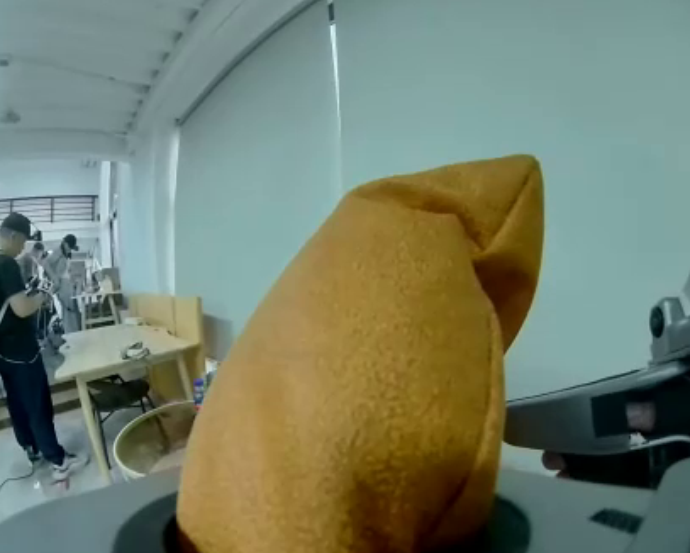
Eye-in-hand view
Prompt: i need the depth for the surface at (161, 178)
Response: 187.9 cm

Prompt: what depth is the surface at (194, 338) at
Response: 136.2 cm

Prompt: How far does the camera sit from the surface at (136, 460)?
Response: 81.7 cm

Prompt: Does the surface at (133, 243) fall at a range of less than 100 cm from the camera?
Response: no

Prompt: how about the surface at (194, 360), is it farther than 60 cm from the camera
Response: yes

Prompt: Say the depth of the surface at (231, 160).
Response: 145.5 cm

